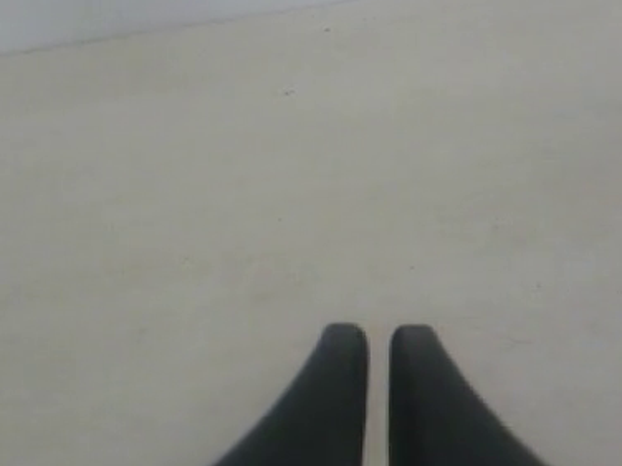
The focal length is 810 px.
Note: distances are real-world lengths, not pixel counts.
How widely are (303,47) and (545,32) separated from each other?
0.18 meters

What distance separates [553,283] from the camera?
0.37 m

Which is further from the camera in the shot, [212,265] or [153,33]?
[153,33]

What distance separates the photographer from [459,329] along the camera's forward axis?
35.7 centimetres

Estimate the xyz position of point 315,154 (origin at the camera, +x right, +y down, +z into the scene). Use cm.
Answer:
(0.3, -4.8, 49.6)

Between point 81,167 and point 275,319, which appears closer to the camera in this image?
point 275,319

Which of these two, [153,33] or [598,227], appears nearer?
[598,227]

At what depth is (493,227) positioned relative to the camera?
407 millimetres

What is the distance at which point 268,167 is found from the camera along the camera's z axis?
0.49 metres

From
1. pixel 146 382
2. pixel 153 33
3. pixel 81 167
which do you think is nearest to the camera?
pixel 146 382

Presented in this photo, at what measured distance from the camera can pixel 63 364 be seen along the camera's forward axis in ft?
1.29

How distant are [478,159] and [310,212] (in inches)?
3.99

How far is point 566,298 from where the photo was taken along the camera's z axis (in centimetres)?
35.8

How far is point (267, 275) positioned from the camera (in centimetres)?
41.4

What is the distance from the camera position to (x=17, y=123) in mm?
606

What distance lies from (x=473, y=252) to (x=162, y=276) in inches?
6.30

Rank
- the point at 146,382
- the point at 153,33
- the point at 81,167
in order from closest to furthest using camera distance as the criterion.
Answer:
the point at 146,382 → the point at 81,167 → the point at 153,33

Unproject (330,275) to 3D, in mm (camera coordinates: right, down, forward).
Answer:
(10, 21, 404)

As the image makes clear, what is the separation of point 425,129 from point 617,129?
114 mm

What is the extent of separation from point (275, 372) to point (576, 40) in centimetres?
34.0

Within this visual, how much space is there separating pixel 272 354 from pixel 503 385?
104mm

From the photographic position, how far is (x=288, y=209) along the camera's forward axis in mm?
456

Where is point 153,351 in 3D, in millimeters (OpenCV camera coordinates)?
(-72, 54, 387)
